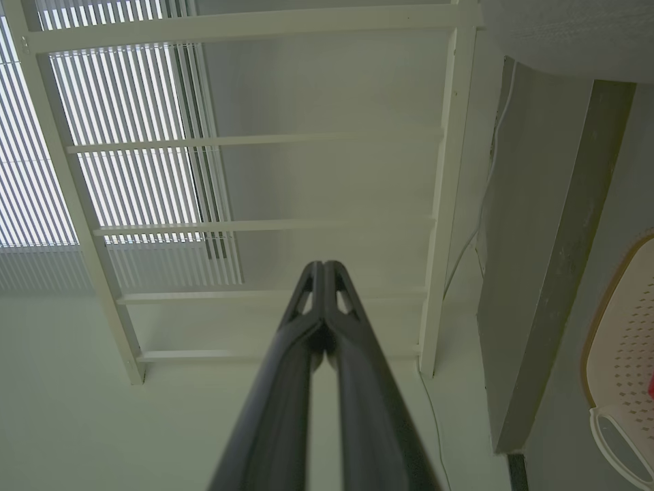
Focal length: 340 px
<question>What's the distance to the point at (490, 129) from the camera position, in cm?</question>
<answer>Maybe 92.9 centimeters.</answer>
<question>Locate the basket and estimate the distance from the camera (cm).</question>
<answer>(627, 341), 46.5 centimeters</answer>
<question>Depth estimate for the point at (136, 266), please. Use cm.</question>
<answer>102.8 centimeters, roughly.</answer>
